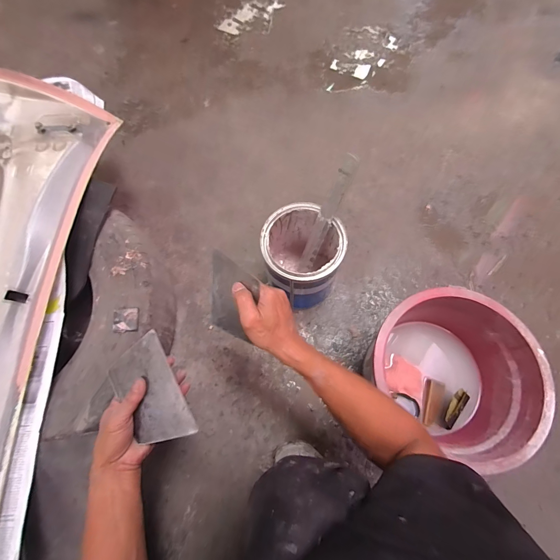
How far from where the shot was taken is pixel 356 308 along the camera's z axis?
742 mm

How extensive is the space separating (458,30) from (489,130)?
0.475m

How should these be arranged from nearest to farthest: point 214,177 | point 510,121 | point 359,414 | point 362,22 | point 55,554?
point 359,414 → point 55,554 → point 214,177 → point 510,121 → point 362,22

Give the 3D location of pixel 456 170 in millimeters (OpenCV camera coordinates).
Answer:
(519, -323, 884)

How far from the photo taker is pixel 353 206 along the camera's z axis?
2.810 feet

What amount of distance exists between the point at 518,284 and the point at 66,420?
103.1 cm

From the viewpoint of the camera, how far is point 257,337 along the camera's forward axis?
40.2 cm

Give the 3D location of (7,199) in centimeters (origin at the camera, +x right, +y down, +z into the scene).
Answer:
(-53.2, -15.8, 58.5)

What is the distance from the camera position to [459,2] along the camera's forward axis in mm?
1171

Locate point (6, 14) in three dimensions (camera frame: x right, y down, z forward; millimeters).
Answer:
(-1068, -1033, 1169)

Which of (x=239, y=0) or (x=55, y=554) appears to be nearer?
(x=55, y=554)

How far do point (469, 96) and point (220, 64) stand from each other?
86.1cm

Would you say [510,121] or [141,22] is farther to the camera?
[141,22]

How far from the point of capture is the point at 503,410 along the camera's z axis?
528mm

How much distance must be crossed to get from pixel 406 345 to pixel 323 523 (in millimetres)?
493

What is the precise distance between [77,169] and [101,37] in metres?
0.912

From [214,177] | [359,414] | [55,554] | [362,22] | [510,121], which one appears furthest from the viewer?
[362,22]

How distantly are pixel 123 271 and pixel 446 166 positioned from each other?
0.920 metres

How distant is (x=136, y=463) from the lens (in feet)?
1.336

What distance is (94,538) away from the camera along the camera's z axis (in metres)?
0.360

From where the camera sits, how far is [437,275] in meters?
0.765

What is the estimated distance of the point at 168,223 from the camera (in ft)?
2.789

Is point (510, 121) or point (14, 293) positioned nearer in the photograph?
point (14, 293)
